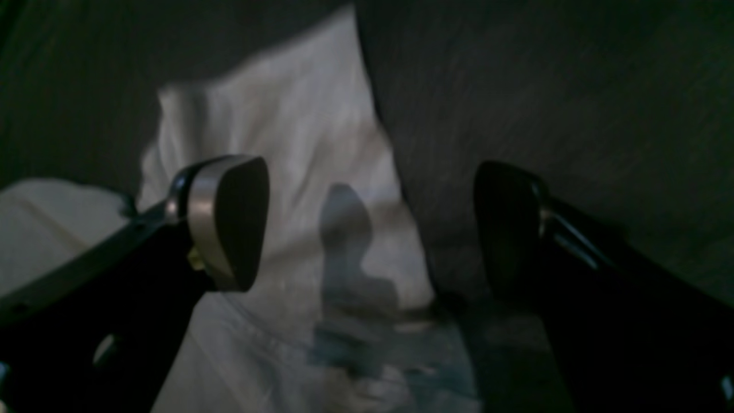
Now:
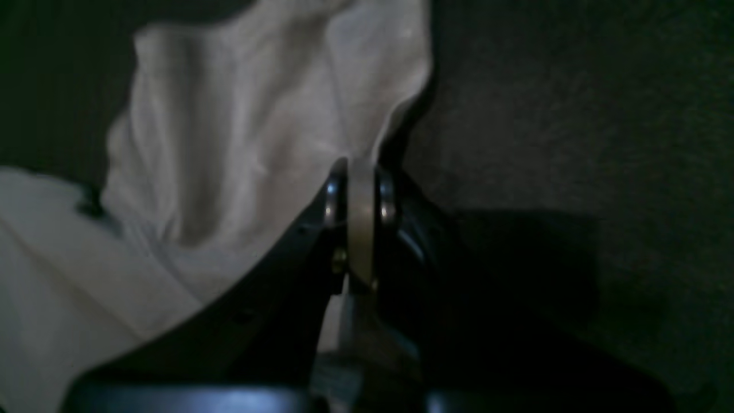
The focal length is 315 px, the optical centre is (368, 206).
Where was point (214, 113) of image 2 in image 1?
[216, 149]
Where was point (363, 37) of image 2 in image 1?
[314, 102]
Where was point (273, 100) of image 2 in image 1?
[256, 142]
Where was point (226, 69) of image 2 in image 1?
[225, 119]
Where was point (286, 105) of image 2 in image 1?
[265, 146]
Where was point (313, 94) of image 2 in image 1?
[283, 139]
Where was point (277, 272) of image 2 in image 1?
on the gripper
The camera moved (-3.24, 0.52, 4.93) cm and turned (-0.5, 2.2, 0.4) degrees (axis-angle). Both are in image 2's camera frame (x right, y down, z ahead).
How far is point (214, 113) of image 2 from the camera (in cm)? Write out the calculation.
In image 1: (216, 149)
Lens distortion: small
Corrected for the turn = (216, 149) rotated by (0.5, -2.2, -0.4) degrees = (200, 146)
Disparity in y = 146 - 113 = 33 px
Pixels from centre = 146 - 206 = -60 px
Depth = (focal length * move down - pixels from centre * move ahead) / disparity = (315 * 0.52 - (-60) * 4.93) / 33 = (163.8 - (-295.8)) / 33 = 459.6 / 33 = 13.9 cm
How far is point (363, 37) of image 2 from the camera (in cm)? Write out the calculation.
In image 1: (314, 102)
Lens distortion: small
Corrected for the turn = (314, 102) rotated by (0.5, -2.2, -0.4) degrees = (301, 99)
Disparity in x = 301 - 363 = -62 px
Pixels from centre = 301 - 368 = -67 px
Depth = (focal length * move right - pixels from centre * move ahead) / disparity = (315 * (-3.24) - (-67) * 4.93) / (-62) = (-1020.6 - (-330.31)) / (-62) = -690.29 / (-62) = 11.1 cm
